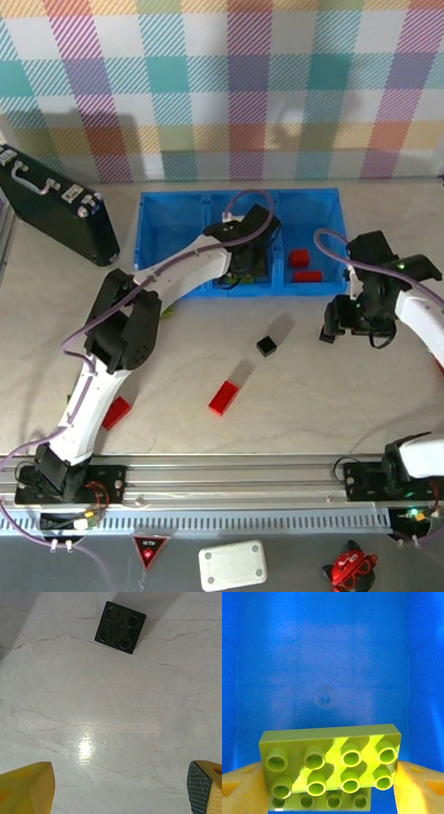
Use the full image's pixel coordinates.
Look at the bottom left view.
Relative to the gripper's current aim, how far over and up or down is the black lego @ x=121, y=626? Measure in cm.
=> Right: 0.1cm; up: 3.1cm
